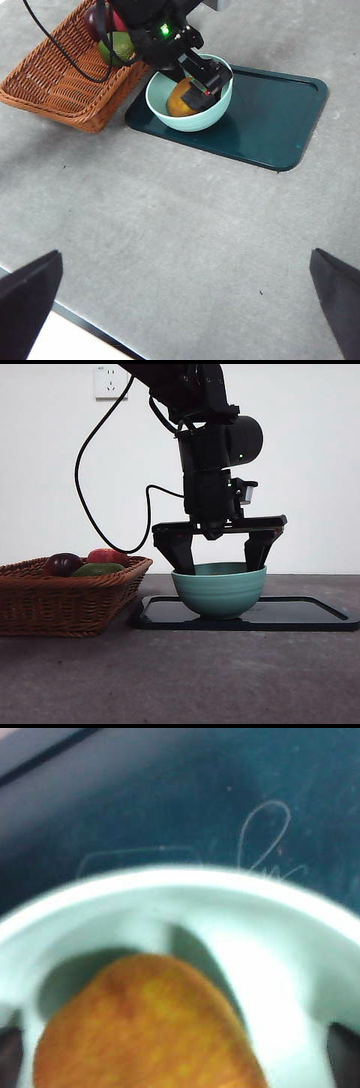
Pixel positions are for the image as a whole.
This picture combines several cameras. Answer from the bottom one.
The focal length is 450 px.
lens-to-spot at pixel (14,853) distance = 15.0 centimetres
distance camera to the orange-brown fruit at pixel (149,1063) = 10.5 centimetres
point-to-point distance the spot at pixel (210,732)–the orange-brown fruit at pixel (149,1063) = 10.6 centimetres
